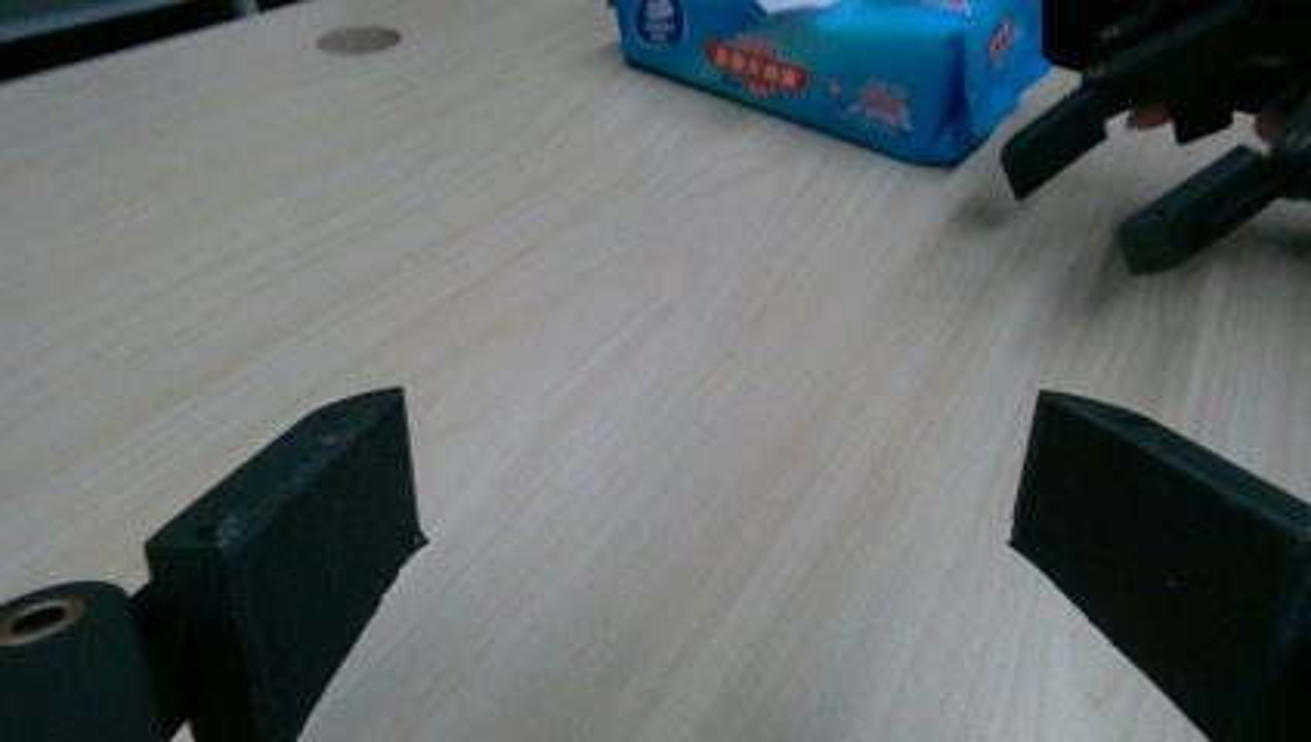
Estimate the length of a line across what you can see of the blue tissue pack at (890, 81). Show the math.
True size ≈ 18.2 cm
Endpoints: (684, 81), (1034, 81)
Apparent size = 1034 - 684 = 350 px
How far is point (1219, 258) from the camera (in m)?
0.279
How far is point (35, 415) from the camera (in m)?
0.198
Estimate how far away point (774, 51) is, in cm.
32.9
